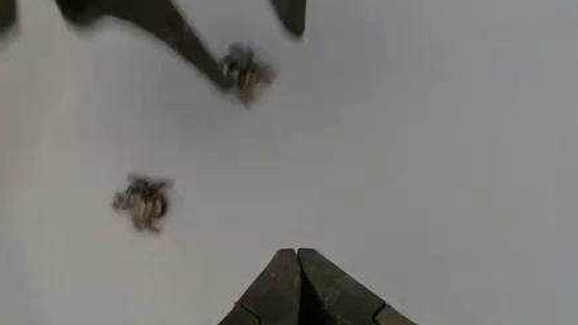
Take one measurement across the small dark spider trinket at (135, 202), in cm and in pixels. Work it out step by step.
Actual span ≈ 2.7 cm
Edge pixels: (114, 199), (167, 208)
Span in pixels = sqrt((167 - 114)^2 + (208 - 199)^2) = 54 px
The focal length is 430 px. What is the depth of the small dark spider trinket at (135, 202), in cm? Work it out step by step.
Depth = focal length * actual span / span in pixels = 430 * 2.7 / 54 = 21.5 cm
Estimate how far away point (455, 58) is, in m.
0.20
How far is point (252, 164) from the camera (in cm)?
20.6
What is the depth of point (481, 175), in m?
0.19
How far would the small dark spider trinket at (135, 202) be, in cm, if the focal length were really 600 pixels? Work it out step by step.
Depth = focal length * actual span / span in pixels = 600 * 2.7 / 54 = 30.0 cm
